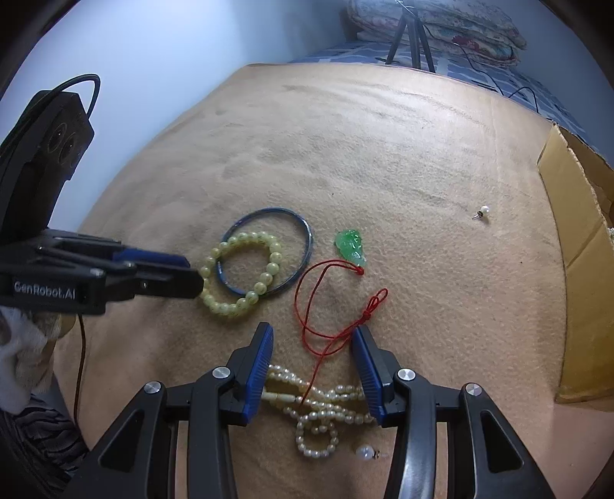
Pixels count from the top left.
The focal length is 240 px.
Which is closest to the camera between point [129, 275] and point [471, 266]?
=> point [129, 275]
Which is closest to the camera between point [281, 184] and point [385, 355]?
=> point [385, 355]
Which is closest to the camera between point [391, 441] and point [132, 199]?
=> point [391, 441]
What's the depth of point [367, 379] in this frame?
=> 8.6 cm
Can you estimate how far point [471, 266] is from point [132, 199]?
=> 37.2 cm
